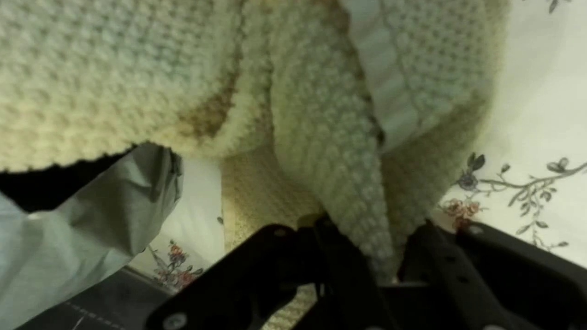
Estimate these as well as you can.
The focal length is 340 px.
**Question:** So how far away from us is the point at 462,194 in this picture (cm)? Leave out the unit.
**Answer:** 18.7

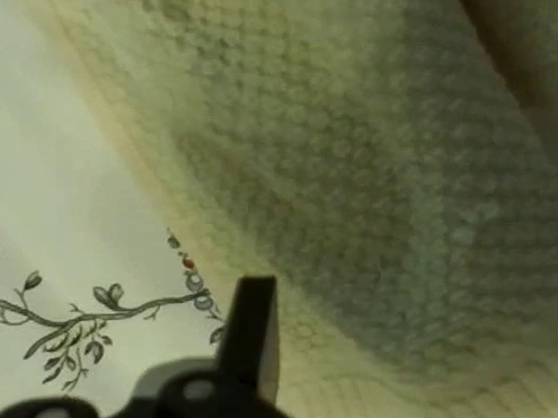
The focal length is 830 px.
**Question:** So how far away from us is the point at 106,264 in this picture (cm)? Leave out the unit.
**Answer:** 23.1

